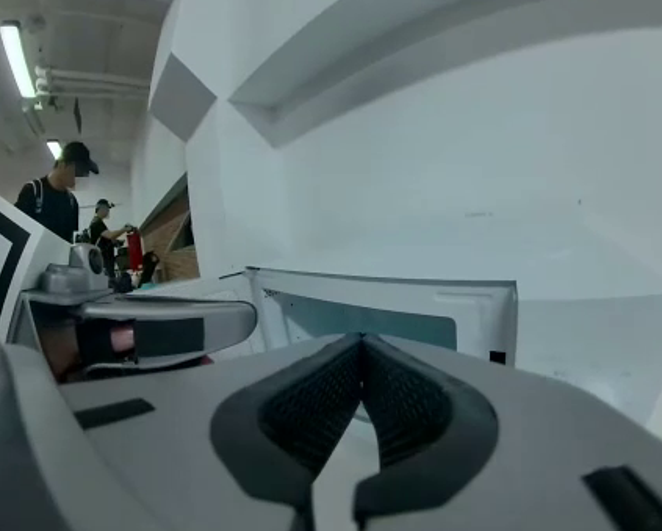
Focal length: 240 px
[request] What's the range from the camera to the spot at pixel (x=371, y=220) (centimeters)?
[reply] Approximately 52.4 centimeters
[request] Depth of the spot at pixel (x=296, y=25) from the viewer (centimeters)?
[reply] Approximately 33.9 centimeters
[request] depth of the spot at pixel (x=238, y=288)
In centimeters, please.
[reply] Approximately 34.2 centimeters
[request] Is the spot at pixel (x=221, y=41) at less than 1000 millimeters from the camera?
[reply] Yes
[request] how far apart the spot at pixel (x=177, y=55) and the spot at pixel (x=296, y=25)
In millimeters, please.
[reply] Approximately 393 millimeters
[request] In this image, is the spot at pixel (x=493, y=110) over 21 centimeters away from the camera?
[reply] Yes
